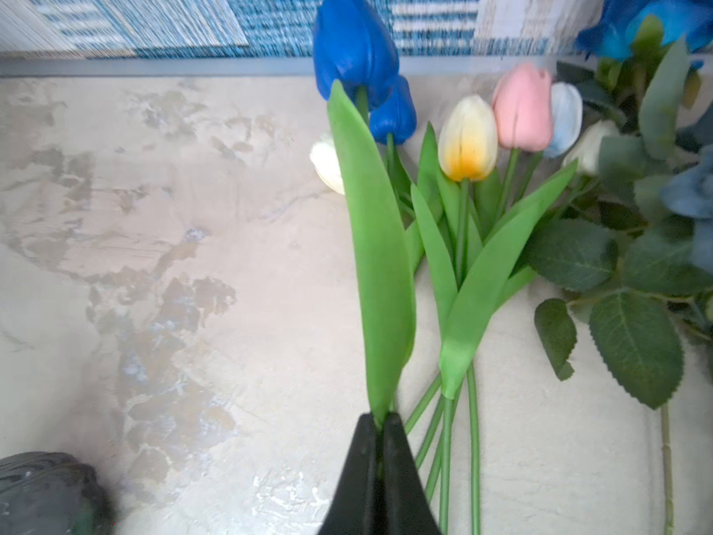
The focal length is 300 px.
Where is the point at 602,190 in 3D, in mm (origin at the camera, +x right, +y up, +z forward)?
(154, 45, 177)

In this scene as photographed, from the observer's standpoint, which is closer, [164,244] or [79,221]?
[164,244]

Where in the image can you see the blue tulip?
[354,51]

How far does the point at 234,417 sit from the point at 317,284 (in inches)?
4.00

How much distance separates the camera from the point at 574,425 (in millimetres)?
171

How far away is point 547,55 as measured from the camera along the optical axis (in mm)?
240

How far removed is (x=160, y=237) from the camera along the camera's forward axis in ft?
0.849

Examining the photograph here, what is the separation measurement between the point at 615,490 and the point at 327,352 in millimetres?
185

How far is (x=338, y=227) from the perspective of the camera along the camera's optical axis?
0.749 feet

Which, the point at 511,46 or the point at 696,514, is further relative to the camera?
the point at 511,46

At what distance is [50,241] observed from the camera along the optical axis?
0.281 meters

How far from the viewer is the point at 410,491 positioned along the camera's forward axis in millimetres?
65

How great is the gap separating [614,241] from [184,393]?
0.281m

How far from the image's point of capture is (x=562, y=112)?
0.179m

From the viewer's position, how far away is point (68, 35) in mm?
329

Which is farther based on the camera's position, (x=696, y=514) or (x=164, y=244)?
(x=164, y=244)

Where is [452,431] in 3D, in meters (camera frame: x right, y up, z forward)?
(0.060, -0.096, 0.184)

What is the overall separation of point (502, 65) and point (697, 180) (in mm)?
173
